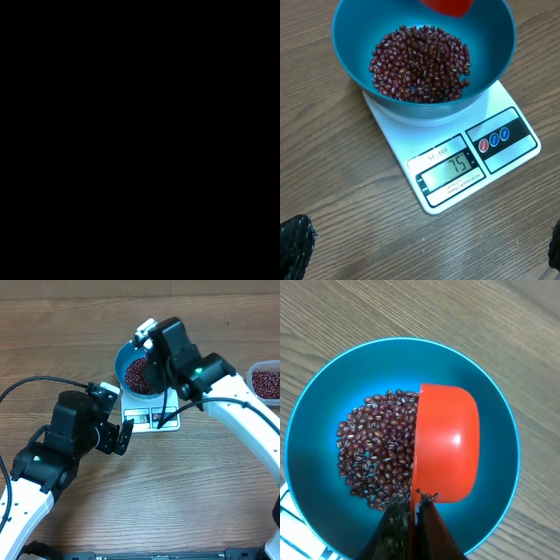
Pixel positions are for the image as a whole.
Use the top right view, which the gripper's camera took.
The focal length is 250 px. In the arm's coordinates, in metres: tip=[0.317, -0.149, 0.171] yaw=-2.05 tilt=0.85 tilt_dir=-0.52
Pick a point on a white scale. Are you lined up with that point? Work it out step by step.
White scale: at (452, 168)
Spot straight below the gripper: (426, 239)
Offset right in the image ~ 0.025 m
Offset up in the image ~ 0.071 m
Image right, in the arm's axes = (cos(yaw), sin(yaw)) = (cos(-2.05), sin(-2.05)) = (-0.461, -0.887)
Image up, in the arm's axes = (-sin(yaw), cos(yaw)) = (0.887, -0.461)
Move = offset right * image right + offset up * image up = 0.025 * (-0.461, -0.887) + 0.071 * (0.887, -0.461) = (0.051, -0.055) m
Goal = tip + move = (0.317, -0.149) + (0.051, -0.055) = (0.368, -0.204) m
Distance to move = sqrt(0.051**2 + (-0.055)**2) = 0.075 m
Lined up (within 0.02 m)? 0.075 >= 0.02, so no
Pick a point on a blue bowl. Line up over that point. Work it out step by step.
Blue bowl: at (494, 47)
Spot straight below the gripper: (426, 239)
Offset right in the image ~ 0.065 m
Offset up in the image ~ 0.186 m
Image right, in the arm's axes = (cos(yaw), sin(yaw)) = (cos(-2.05), sin(-2.05)) = (-0.461, -0.887)
Image up, in the arm's axes = (-sin(yaw), cos(yaw)) = (0.887, -0.461)
Move = offset right * image right + offset up * image up = 0.065 * (-0.461, -0.887) + 0.186 * (0.887, -0.461) = (0.135, -0.143) m
Goal = tip + move = (0.317, -0.149) + (0.135, -0.143) = (0.452, -0.292) m
Distance to move = sqrt(0.135**2 + (-0.143)**2) = 0.197 m
Lined up before the move (within 0.02 m)? 0.197 >= 0.02, so no
